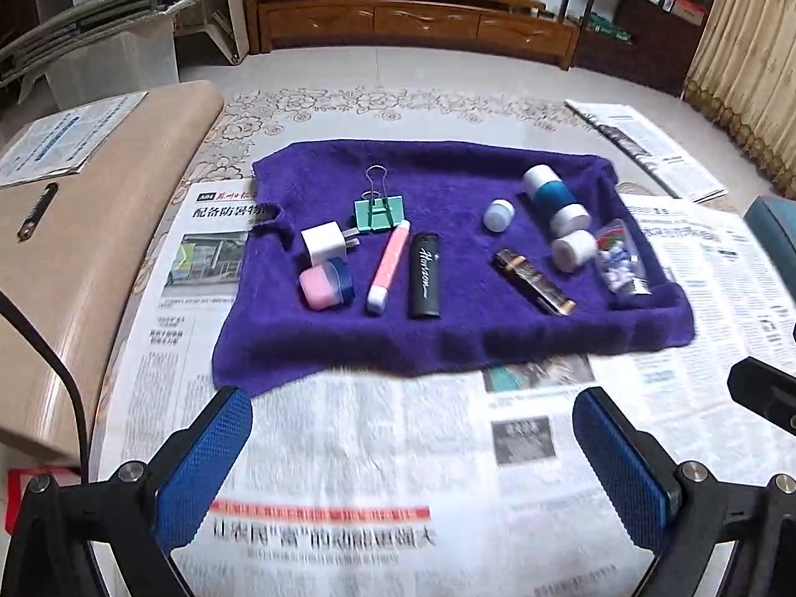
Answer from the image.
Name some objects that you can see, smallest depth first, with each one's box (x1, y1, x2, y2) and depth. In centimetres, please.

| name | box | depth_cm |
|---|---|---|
| white bottle cap | [367, 285, 388, 314] | 26.5 |
| black cylindrical tube | [410, 232, 440, 318] | 27.8 |
| white bottle cap | [551, 230, 597, 274] | 30.0 |
| white bottle cap | [550, 203, 591, 238] | 31.3 |
| green binder clip | [354, 165, 405, 233] | 31.7 |
| white bottle cap | [483, 200, 515, 233] | 32.3 |
| white blue bottle | [522, 165, 590, 238] | 33.3 |
| white bottle cap | [522, 165, 560, 198] | 34.7 |
| purple towel | [213, 140, 694, 396] | 36.6 |
| newspaper | [566, 100, 727, 203] | 47.5 |

